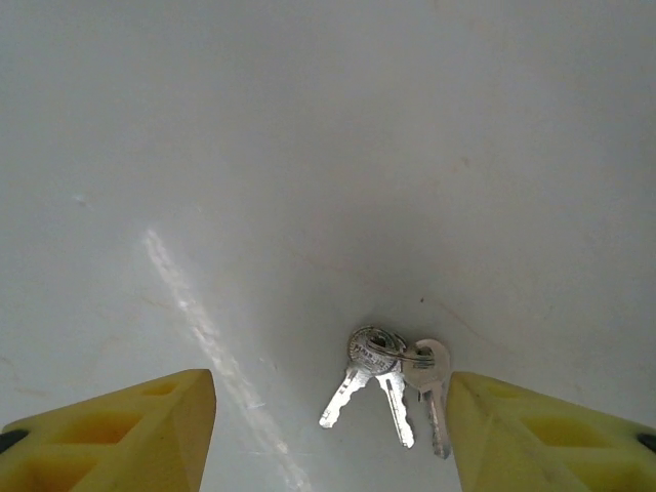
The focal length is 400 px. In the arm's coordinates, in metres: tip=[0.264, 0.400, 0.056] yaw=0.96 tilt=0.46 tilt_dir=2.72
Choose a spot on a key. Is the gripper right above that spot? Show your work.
Key: pixel (426, 379)
Going straight down, the gripper lands at: (342, 346)
Gap right in the picture ≈ 0.028 m
Gap up in the picture ≈ -0.010 m
Picture right, in the arm's axes = (cos(yaw), sin(yaw)) = (cos(0.96), sin(0.96)) = (0.574, 0.819)
Picture up, in the arm's axes = (-sin(yaw), cos(yaw)) = (-0.819, 0.574)
Move = gap right × picture right + gap up × picture up = 0.028 × (0.574, 0.819) + (-0.010) × (-0.819, 0.574) = (0.024, 0.017) m
Target = tip + move = (0.264, 0.400) + (0.024, 0.017) = (0.288, 0.417) m
Distance to move = √(0.024² + 0.017²) = 0.029 m
Lined up (within 0.02 m)? 0.029 ≥ 0.02, so no
